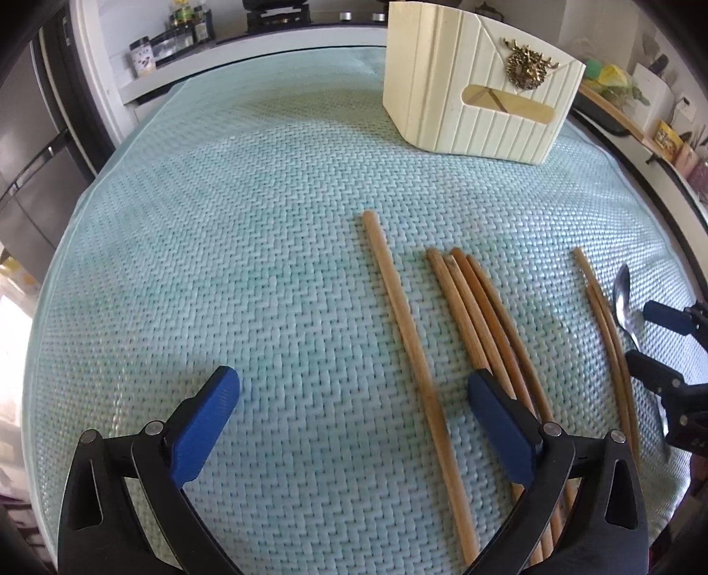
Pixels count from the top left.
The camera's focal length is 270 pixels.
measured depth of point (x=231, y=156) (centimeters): 19.2
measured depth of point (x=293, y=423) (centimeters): 10.1
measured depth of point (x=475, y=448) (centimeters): 9.4
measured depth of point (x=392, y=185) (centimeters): 17.1
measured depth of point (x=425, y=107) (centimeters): 16.3
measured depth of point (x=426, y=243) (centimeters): 14.6
